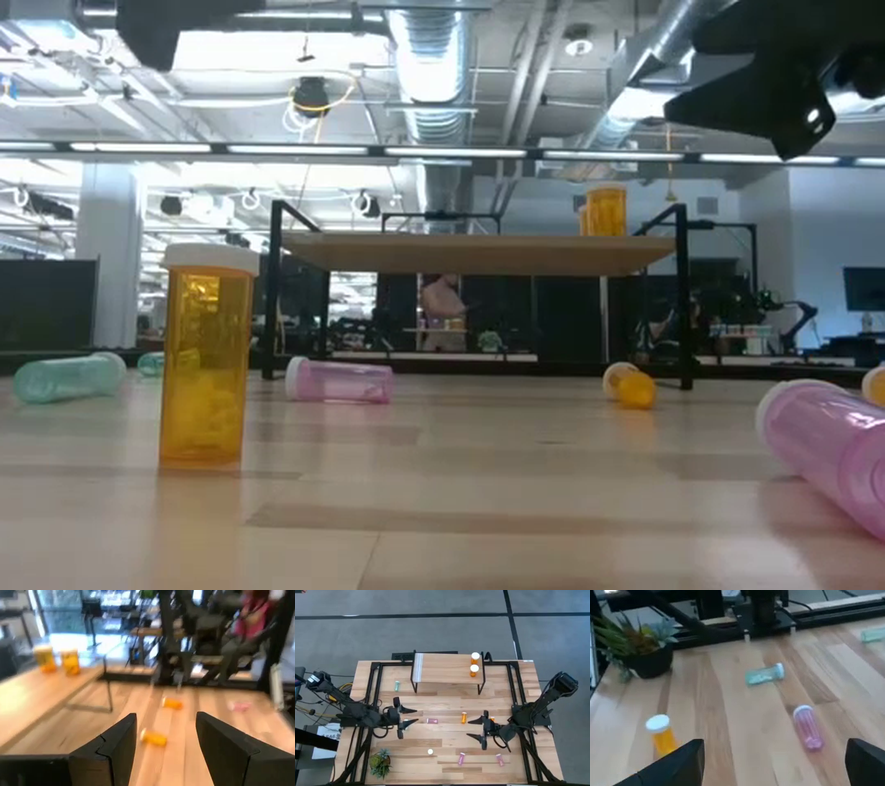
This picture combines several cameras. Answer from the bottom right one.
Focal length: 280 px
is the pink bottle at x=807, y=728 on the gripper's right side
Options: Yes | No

Yes

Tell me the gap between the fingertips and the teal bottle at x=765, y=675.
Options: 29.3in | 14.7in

14.7in

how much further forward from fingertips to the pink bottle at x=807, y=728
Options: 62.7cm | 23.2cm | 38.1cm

23.2cm

